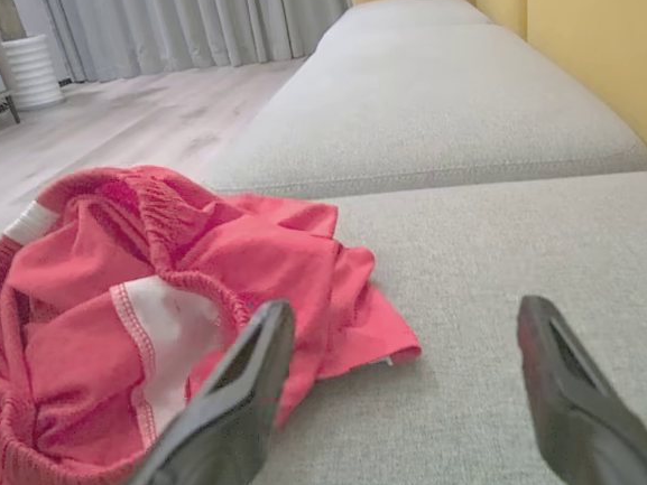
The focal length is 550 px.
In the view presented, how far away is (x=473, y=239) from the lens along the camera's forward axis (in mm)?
353

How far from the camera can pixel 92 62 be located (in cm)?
385.4

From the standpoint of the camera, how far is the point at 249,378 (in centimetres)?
8.5

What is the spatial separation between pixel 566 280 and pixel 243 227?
17.5 cm

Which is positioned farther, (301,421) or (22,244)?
(22,244)

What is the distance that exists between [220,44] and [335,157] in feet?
10.824

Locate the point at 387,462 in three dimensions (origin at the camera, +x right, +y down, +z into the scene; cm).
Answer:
(2.5, 8.5, 20.9)

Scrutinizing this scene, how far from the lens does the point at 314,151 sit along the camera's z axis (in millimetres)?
678

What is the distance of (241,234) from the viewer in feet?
0.816

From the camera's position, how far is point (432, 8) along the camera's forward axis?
1.945 m

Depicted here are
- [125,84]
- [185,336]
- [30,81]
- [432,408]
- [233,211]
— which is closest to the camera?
[432,408]

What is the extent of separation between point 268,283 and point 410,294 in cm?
9.3

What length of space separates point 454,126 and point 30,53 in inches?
122.09

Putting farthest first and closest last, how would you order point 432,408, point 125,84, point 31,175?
point 125,84 > point 31,175 > point 432,408

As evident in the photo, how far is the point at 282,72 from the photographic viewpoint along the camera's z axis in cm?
324.5

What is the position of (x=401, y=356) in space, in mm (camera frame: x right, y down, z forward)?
(35, 51, 243)

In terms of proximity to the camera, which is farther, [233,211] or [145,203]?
[233,211]

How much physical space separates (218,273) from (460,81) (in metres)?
0.699

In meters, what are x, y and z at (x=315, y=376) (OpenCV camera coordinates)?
(-0.003, 0.056, 0.230)

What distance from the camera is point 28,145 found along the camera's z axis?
8.222ft

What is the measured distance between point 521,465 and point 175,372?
0.150 metres

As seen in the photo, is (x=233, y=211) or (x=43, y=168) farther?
(x=43, y=168)

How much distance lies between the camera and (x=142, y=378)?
0.242 meters
